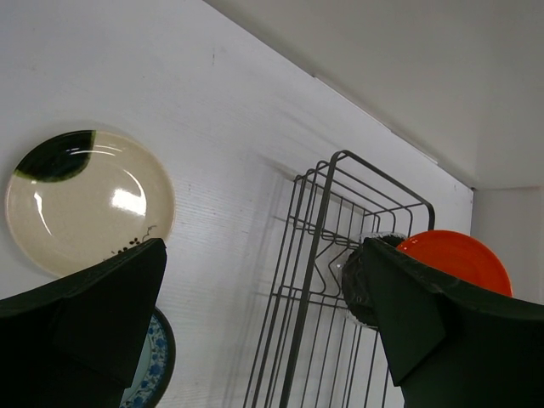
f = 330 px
distance from camera to pixel (x=459, y=97): 0.536 m
farther from lens, pixel (x=65, y=17) or pixel (x=291, y=233): pixel (x=291, y=233)
direct distance pixel (x=65, y=17)–pixel (x=291, y=233): 0.367 m
measured distance pixel (x=459, y=97) to pixel (x=491, y=59): 0.098 m
pixel (x=278, y=287) range from camera: 0.479 m
depth to pixel (x=257, y=182): 0.464 m
